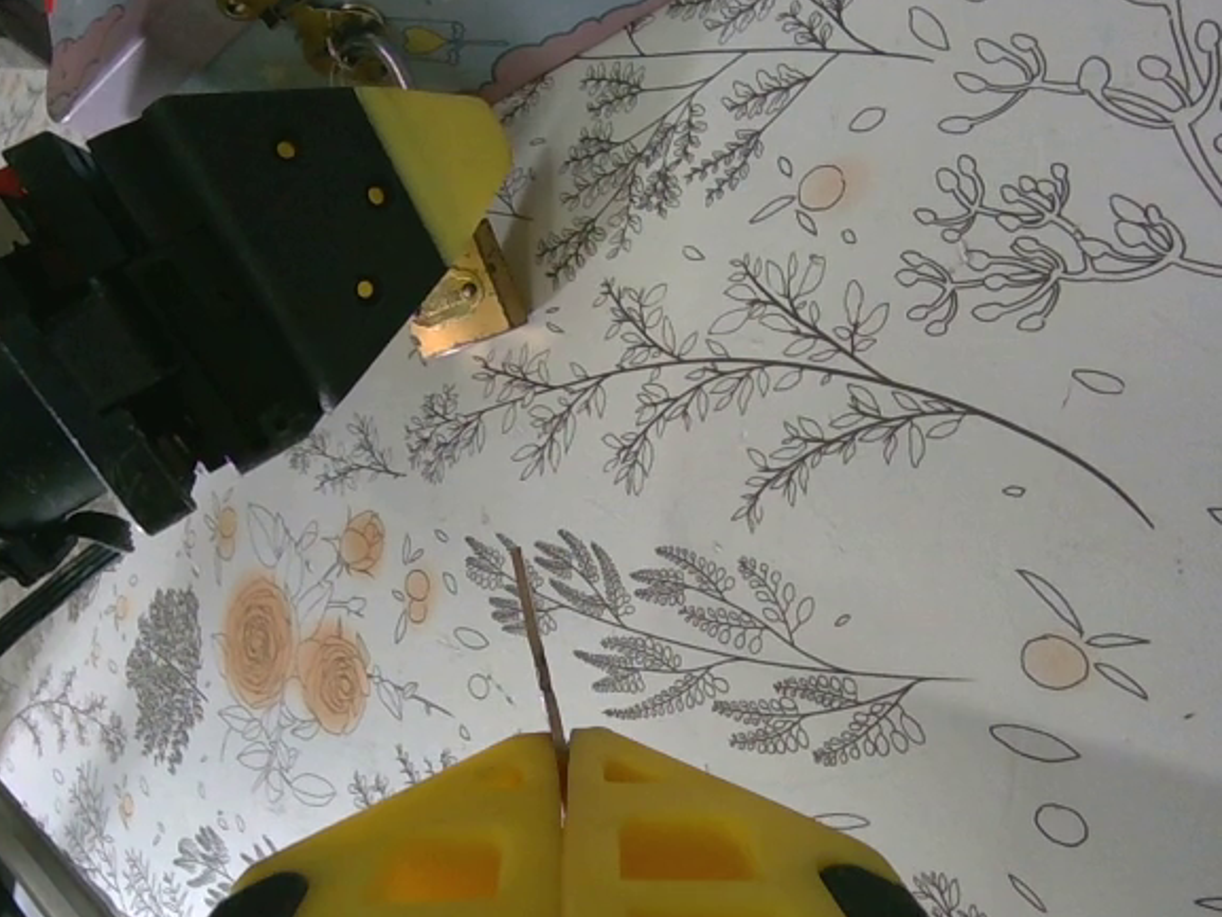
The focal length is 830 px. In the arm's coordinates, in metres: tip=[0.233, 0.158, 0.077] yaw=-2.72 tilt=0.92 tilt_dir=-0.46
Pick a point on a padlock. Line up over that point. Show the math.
Padlock: pixel (466, 303)
Going straight down, the gripper lands at: (804, 726)
Error right in the picture: about -0.070 m
Error up in the picture: about 0.094 m
Picture right, in the arm's axes = (cos(yaw), sin(yaw)) = (cos(-2.72), sin(-2.72)) = (-0.912, -0.409)
Picture up, in the arm's axes = (-sin(yaw), cos(yaw)) = (0.409, -0.912)
Move = error right * picture right + error up * picture up = -0.070 * (-0.912, -0.409) + 0.094 * (0.409, -0.912) = (0.102, -0.057) m
Target = tip + move = (0.233, 0.158) + (0.102, -0.057) = (0.335, 0.101) m
Distance to move = sqrt(0.102^2 + (-0.057)^2) = 0.117 m
Lined up before the move (within 0.02 m)? 0.117 >= 0.02, so no
